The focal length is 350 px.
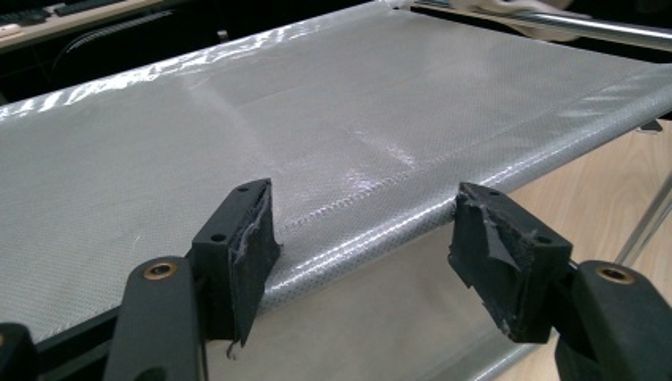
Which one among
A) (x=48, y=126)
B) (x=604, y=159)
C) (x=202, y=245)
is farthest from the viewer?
(x=604, y=159)

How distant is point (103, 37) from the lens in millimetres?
867

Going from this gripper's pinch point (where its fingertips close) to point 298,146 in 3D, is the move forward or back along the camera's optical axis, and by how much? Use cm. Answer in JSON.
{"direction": "forward", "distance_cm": 7.2}

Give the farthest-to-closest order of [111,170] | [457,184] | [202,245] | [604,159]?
[604,159] → [111,170] → [457,184] → [202,245]

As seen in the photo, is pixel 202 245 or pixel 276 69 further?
pixel 276 69

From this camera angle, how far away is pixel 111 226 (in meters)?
0.157

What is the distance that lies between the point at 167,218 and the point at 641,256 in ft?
1.200

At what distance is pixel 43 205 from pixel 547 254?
0.736 ft

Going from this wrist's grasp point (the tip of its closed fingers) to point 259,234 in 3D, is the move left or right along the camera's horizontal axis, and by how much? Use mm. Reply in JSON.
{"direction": "left", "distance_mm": 27}

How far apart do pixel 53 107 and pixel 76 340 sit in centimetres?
29.5

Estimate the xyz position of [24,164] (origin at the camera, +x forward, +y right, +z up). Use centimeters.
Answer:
(21.6, -19.7, 1.7)

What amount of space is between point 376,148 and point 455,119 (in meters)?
0.048

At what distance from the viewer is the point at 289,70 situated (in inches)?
10.53

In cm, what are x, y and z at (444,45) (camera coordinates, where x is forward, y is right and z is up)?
(26.5, 8.4, 11.2)

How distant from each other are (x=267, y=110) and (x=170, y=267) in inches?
6.81

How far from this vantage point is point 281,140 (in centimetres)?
19.3

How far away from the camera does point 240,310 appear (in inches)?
2.81

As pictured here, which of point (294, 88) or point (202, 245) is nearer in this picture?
point (202, 245)

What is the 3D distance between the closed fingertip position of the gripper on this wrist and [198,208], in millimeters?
85

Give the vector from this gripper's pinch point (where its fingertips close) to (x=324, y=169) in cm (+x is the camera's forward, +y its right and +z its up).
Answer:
(5.3, -1.5, 1.8)

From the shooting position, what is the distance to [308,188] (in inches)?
6.16

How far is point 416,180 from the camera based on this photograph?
12.0 centimetres

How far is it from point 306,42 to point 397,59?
9.7 cm

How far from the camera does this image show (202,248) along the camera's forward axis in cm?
6.6

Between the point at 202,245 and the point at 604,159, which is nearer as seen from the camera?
the point at 202,245

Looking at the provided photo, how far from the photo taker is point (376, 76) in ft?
0.784

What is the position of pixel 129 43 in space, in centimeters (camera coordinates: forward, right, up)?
(91.1, -55.2, 39.3)
